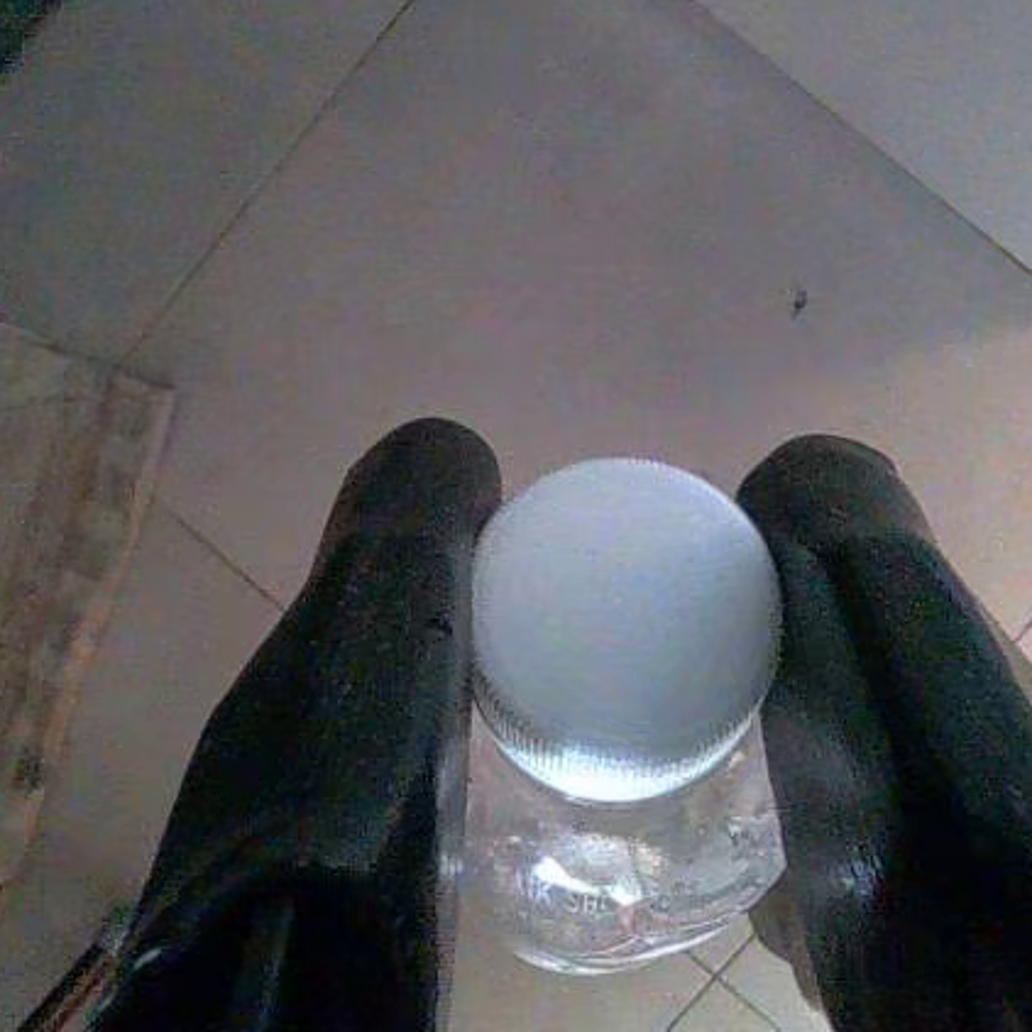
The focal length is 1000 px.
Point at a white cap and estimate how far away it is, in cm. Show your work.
Position in the image: (627, 605)
Edge pixels: (626, 460), (626, 800)
Apparent size = 800 − 460 = 340 px
Physical size ≈ 2.9 cm
Depth = focal length × physical size ÷ apparent size = 1000 × 2.9 ÷ 340 = 8.5 cm
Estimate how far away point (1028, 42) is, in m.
0.485
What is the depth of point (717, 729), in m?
0.080
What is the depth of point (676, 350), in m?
0.677
